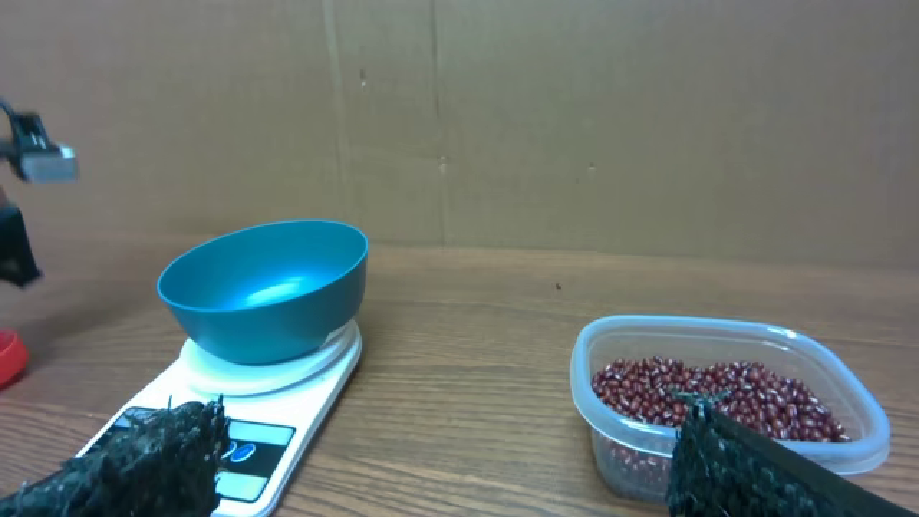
Measured sideways from the fingers, the position of the white scale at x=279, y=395 is 0.134 meters left.
I need to move sideways to line up with the blue bowl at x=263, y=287, and the move is 0.189 meters left.
The along-axis distance from the fingertips to the white scale works out to 0.202 meters.
The remaining forward travel before the fingers are even with the blue bowl is 0.324 meters.
